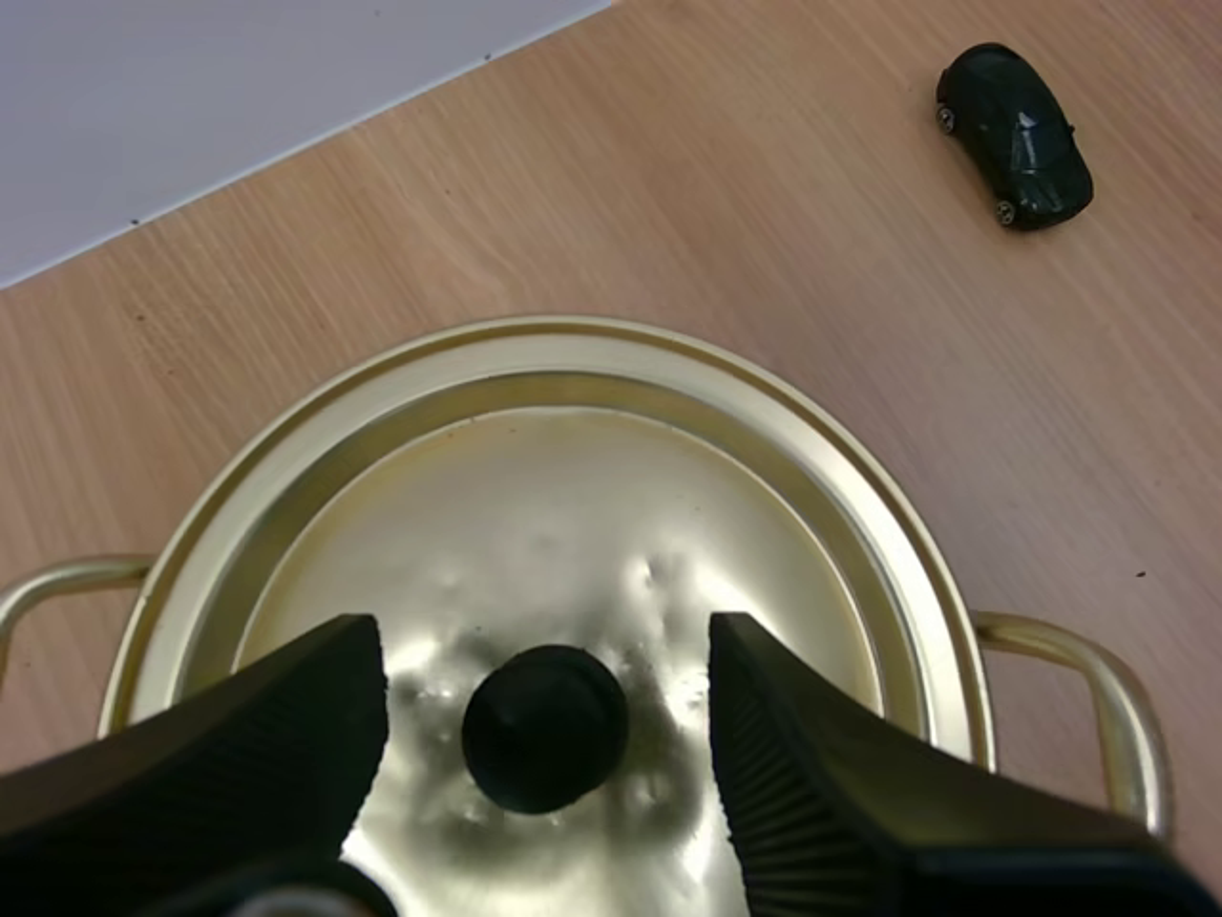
Prompt: In terms of distance to the camera, which is greater: the black knob at 545,725 or the lid at 573,476?
Response: That would be the lid.

Prompt: Is the black knob at 545,725 more than 2.4 in in width?
Response: No.

Prompt: Not the pixel distance, the real one: how far is the black knob at 545,725 from the lid at 573,476?
Response: About 2.3 in.

Prompt: Say the depth of the loop handle at 1098,688.
Response: Close to 5.0 in.

